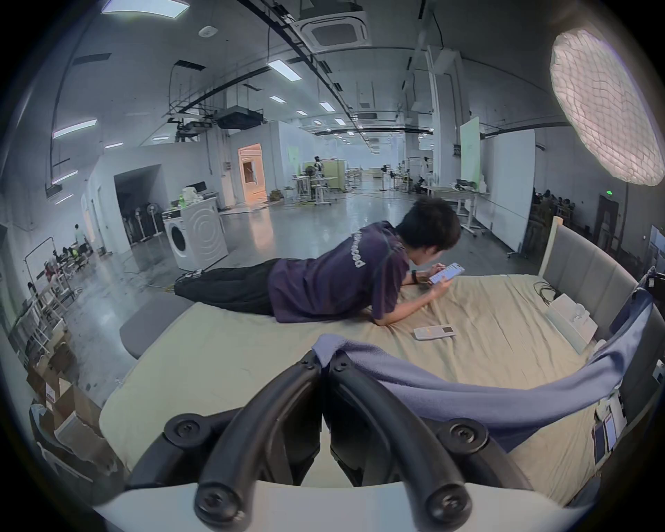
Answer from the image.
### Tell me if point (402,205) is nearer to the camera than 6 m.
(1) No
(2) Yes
2

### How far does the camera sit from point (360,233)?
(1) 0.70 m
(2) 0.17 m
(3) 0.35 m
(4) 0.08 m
1

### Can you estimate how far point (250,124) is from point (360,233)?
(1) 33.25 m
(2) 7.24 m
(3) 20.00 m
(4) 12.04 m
2

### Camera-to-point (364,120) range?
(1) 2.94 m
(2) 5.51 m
2

